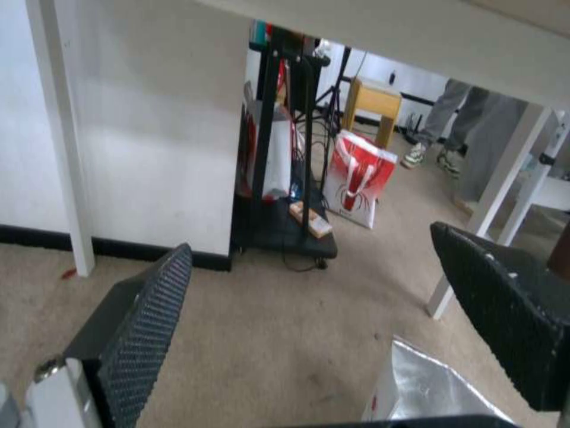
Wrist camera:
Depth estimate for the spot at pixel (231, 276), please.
~1017 mm.
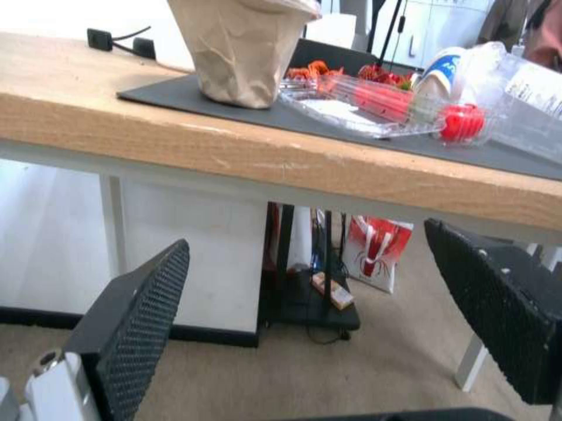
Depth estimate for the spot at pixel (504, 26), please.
~2072 mm.
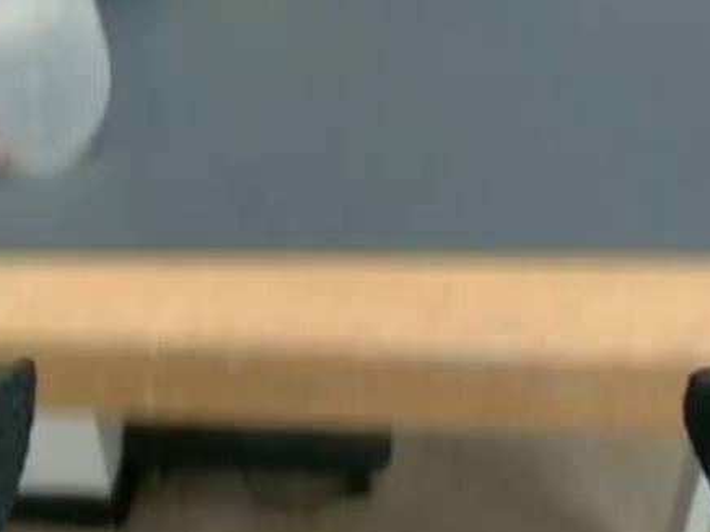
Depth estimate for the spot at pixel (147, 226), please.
~255 mm.
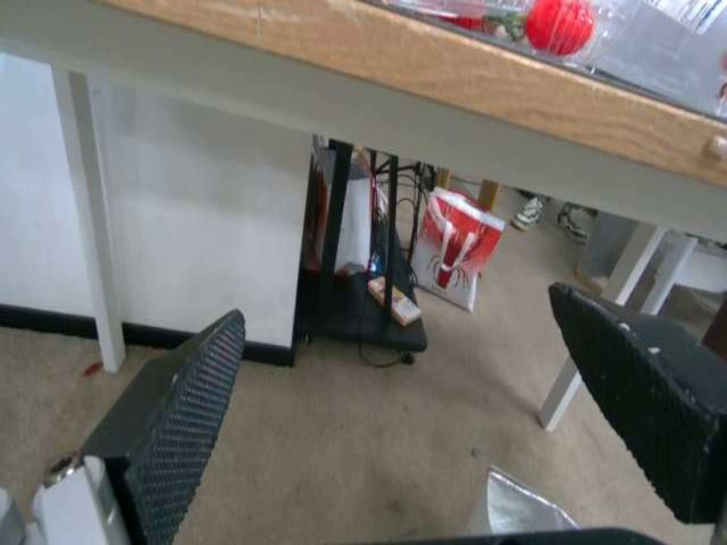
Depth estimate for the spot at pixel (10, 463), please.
~710 mm.
